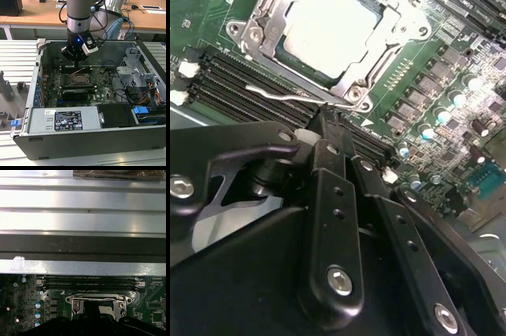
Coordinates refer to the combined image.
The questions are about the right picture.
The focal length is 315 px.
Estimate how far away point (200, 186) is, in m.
0.073
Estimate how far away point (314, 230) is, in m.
0.073
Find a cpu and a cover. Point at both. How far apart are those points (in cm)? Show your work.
Cpu: pixel (330, 27), depth ≈ 17.2 cm
Cover: pixel (405, 19), depth ≈ 17.4 cm
Difference across the image ≈ 4.2 cm
Depth difference = 17.4 − 17.2 = 0.2 cm
Total distance = √(difference across the image² + depth difference²) = √(4.2² + 0.2²) = 4.2 cm
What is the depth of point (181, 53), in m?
0.190
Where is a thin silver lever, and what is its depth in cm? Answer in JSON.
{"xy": [293, 97], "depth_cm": 20.1}
